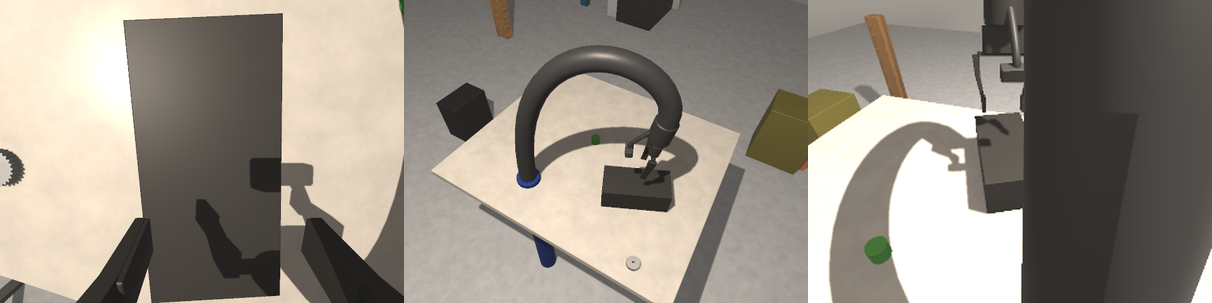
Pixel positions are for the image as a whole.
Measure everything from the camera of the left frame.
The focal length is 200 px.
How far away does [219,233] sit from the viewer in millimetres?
172

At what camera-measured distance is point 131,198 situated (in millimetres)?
263

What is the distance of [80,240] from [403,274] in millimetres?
465

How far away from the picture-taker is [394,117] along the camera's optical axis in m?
0.253

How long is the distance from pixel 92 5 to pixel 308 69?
0.880 ft

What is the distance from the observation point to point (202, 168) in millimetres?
164

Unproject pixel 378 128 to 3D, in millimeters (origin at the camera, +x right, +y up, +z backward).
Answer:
(229, 30, -255)

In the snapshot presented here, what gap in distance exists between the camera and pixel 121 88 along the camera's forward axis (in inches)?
9.52

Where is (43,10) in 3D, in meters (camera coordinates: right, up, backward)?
(-0.184, 0.163, -0.228)

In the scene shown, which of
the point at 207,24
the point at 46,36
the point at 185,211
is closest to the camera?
the point at 207,24

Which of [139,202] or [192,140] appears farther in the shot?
[139,202]

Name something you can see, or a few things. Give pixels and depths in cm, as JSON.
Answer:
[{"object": "box", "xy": [209, 152], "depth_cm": 16.2}]

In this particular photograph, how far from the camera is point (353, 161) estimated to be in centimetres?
26.1

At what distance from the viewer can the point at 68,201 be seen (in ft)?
0.859

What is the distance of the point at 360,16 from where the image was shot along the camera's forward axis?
9.23 inches

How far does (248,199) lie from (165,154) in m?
0.081

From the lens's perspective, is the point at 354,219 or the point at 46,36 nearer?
the point at 46,36

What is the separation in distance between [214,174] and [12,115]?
0.875ft
